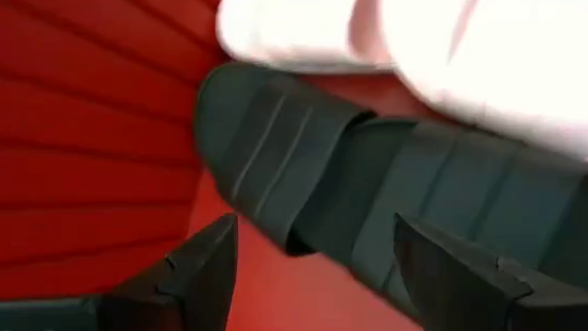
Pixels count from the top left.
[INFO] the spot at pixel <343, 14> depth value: 6.9 inches
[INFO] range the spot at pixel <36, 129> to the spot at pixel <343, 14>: 6.3 inches
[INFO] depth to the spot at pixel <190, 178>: 10.7 inches
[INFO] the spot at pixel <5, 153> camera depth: 6.0 inches
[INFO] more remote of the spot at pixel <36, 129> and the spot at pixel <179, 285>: The spot at pixel <36, 129>
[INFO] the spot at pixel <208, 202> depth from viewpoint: 10.8 inches
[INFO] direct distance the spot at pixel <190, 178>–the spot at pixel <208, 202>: 1.0 inches
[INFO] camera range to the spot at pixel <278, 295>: 9.6 inches
